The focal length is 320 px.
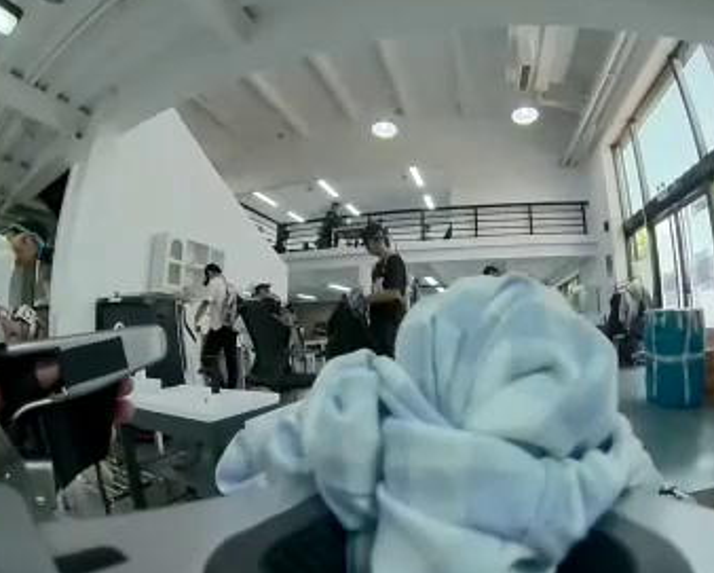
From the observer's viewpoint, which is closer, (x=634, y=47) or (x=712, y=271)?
(x=712, y=271)

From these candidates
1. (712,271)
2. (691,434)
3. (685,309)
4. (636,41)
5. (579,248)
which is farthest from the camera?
(579,248)

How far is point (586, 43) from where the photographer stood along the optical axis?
366.3 centimetres

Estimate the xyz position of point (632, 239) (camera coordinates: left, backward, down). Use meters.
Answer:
(-5.079, -4.542, -1.004)

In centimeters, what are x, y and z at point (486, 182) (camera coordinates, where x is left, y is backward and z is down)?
(-279.6, -658.3, -238.2)

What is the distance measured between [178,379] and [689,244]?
608.2 cm

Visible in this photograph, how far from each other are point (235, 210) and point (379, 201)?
3581mm

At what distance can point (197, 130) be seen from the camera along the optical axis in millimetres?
7469

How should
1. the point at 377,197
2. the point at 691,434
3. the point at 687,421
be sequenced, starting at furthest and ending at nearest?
the point at 377,197
the point at 687,421
the point at 691,434

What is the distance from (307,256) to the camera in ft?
27.44

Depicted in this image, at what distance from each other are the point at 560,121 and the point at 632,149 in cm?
221.8

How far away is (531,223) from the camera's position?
20.335 feet

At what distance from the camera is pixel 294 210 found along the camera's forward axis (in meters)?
8.83

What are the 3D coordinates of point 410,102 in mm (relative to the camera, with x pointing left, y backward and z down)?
(-1031, -6730, -4182)

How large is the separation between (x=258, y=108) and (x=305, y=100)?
1.11 meters

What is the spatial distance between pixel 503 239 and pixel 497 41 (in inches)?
155.78

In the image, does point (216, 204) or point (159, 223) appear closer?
point (159, 223)

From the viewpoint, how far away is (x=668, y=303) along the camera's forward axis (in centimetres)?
340.6

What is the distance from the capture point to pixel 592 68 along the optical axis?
161.90 inches

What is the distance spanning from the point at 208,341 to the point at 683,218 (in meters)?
6.59

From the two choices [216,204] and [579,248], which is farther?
[579,248]

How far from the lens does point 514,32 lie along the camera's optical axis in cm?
391.4

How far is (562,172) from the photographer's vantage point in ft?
19.61
